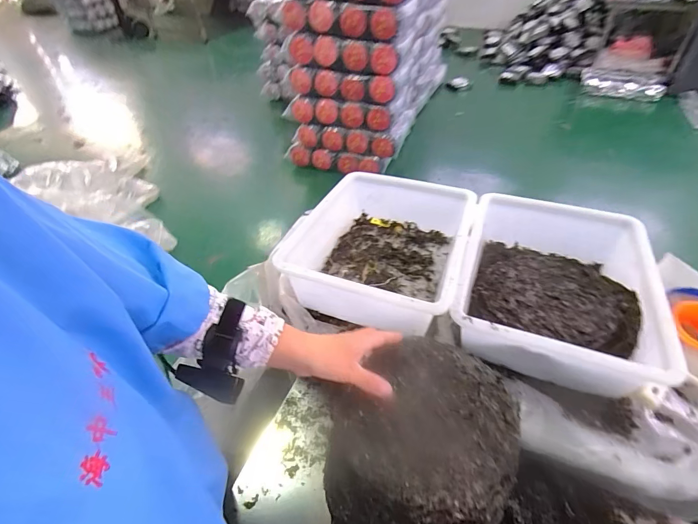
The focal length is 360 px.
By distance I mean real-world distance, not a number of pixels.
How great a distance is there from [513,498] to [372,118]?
224.8 centimetres

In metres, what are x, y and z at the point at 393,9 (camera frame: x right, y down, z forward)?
(0.236, -1.330, 1.910)

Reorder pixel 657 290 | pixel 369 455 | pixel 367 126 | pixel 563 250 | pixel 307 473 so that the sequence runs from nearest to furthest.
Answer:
pixel 369 455 < pixel 657 290 < pixel 307 473 < pixel 563 250 < pixel 367 126

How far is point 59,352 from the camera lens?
0.196m

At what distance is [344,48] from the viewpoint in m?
2.165

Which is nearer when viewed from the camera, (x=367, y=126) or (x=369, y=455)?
(x=369, y=455)

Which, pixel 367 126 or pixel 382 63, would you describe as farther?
pixel 367 126

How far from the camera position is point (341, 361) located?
414 mm

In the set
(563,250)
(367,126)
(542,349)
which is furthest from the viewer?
(367,126)

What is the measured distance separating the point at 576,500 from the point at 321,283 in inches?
20.31

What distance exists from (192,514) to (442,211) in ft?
2.255

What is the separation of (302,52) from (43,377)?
8.306 feet

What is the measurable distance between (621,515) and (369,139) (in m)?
2.258

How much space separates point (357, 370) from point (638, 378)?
1.156ft

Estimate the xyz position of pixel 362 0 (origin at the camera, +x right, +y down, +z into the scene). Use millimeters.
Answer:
(73, -1437, 1994)

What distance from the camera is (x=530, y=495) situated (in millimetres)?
549

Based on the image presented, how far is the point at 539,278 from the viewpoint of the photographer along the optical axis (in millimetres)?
628

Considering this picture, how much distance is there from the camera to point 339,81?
228.5cm

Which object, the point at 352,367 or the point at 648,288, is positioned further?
the point at 648,288

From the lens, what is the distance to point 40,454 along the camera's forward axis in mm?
173

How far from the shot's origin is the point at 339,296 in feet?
1.836

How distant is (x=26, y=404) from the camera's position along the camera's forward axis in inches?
6.89

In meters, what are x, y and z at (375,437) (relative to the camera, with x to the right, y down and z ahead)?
(0.029, 0.192, 0.401)
